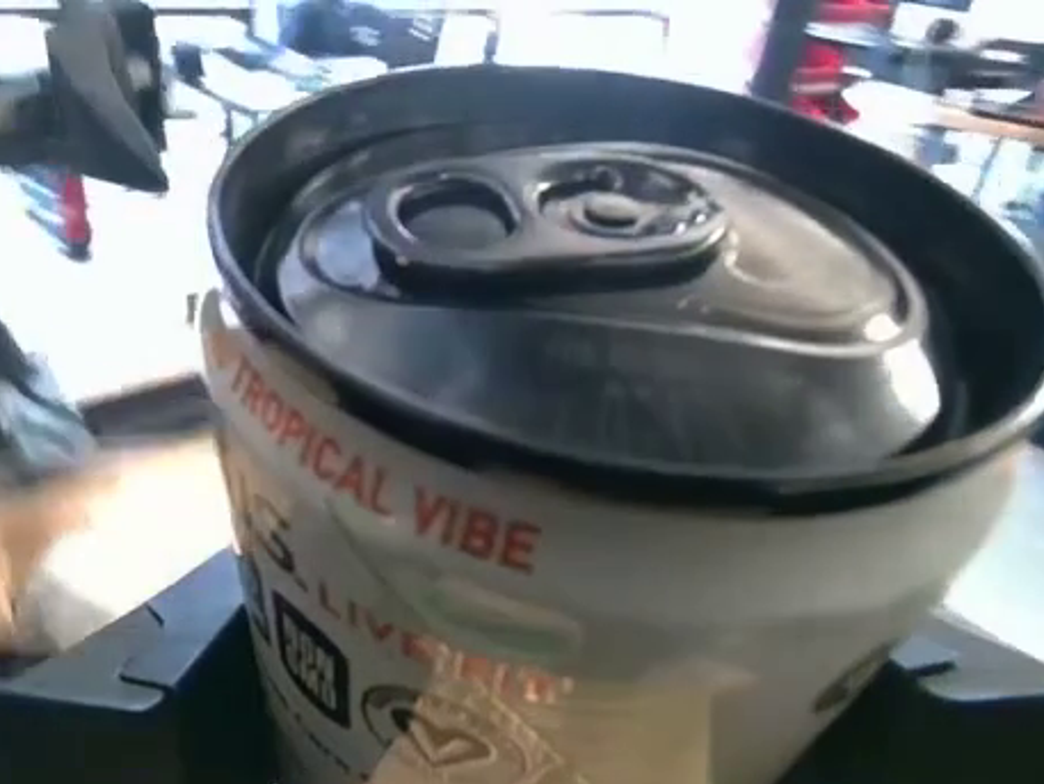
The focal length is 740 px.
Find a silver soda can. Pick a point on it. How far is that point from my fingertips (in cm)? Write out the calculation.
Where the fingertips would meet: at (498, 538), depth ≈ 10.9 cm
Silver soda can: at (638, 355), depth ≈ 6.0 cm
Ahead = object depth - fingertip depth = 6.0 - 10.9 = -4.9 cm
Right of the fingertips ≈ 0.7 cm
Down from the fingertips ≈ -2.3 cm
Total distance = sqrt(ahead^2 + right^2 + down^2) = sqrt((-4.9)^2 + 0.7^2 + (-2.3)^2) = 5.5 cm
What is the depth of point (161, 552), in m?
0.522
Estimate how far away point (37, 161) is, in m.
0.289
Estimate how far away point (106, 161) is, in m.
0.268
